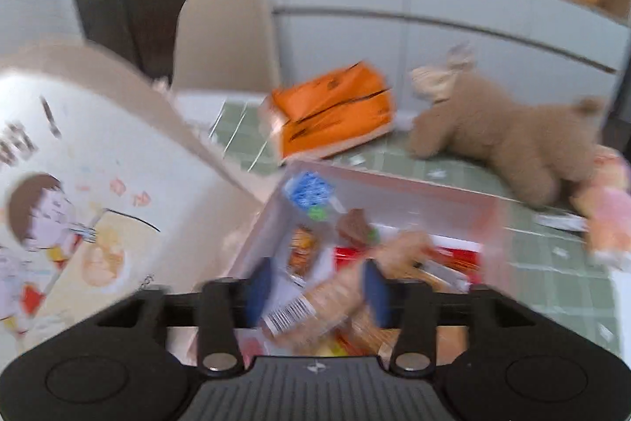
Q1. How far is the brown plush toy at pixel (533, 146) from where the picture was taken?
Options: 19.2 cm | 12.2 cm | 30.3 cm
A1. 30.3 cm

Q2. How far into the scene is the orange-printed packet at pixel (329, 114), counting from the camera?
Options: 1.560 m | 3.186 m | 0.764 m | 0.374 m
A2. 0.374 m

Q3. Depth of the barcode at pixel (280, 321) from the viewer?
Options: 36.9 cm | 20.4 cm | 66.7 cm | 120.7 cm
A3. 20.4 cm

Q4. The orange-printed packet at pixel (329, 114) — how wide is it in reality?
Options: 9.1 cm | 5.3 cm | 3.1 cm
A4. 9.1 cm

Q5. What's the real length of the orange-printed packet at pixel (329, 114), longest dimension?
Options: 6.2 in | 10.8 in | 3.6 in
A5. 6.2 in

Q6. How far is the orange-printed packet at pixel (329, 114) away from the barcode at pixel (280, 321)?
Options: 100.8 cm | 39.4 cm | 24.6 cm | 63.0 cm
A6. 24.6 cm

